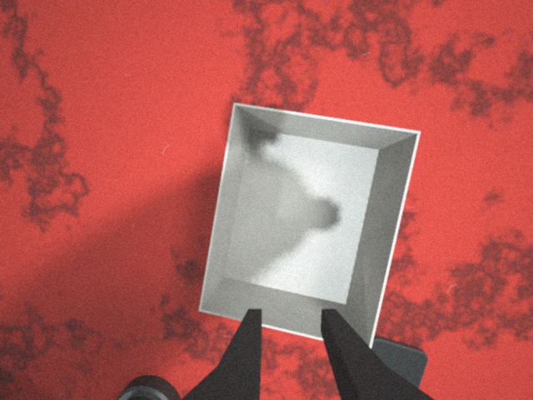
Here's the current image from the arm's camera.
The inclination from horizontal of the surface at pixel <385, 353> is 0°.
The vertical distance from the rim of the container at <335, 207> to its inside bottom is 7.6 cm.
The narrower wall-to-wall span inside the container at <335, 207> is 15.7 cm.
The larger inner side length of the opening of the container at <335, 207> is 19.2 cm.
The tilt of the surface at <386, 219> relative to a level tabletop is 90°.
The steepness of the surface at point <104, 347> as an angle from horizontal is 0°.
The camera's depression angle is 84°.
